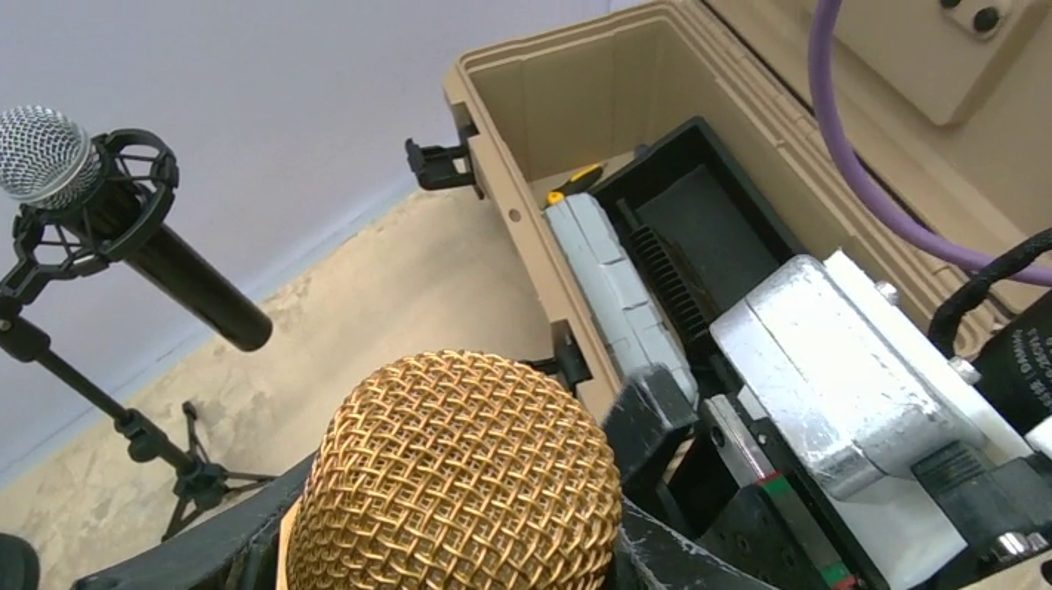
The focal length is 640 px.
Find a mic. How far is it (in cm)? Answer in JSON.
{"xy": [61, 169], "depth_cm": 32.2}
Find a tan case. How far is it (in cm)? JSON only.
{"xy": [567, 95], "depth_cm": 64.2}
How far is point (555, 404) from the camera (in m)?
0.10
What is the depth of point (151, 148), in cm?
37.9
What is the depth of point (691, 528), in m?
0.20
